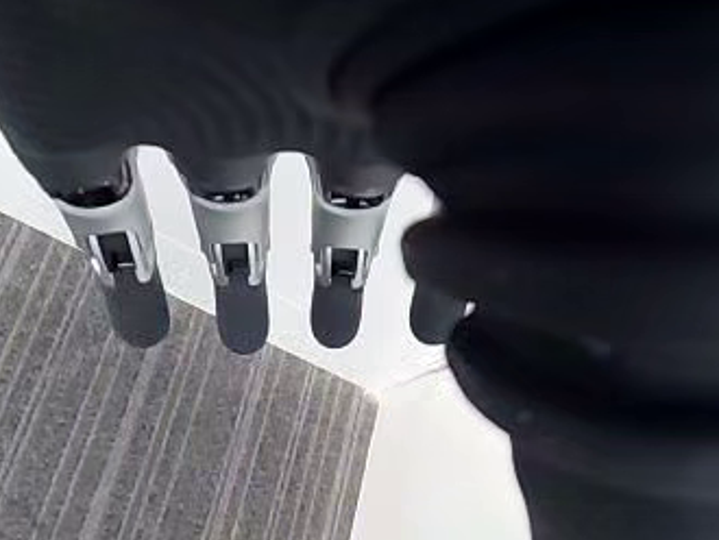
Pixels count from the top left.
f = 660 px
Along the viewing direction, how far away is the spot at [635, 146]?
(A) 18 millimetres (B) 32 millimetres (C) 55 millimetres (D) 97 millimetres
(C)
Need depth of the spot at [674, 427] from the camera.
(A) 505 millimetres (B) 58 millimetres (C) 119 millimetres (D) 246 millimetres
(B)
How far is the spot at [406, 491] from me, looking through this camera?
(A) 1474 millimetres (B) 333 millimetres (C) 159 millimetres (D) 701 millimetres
(D)
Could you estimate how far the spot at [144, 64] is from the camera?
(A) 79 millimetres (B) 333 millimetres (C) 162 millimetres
(A)
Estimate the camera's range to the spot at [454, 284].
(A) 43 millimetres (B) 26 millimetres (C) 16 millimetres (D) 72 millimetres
(D)
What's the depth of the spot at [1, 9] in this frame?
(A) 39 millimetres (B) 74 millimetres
(B)
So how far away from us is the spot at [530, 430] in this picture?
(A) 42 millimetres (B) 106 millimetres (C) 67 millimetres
(C)
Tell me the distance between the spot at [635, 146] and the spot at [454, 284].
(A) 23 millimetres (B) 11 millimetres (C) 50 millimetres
(A)
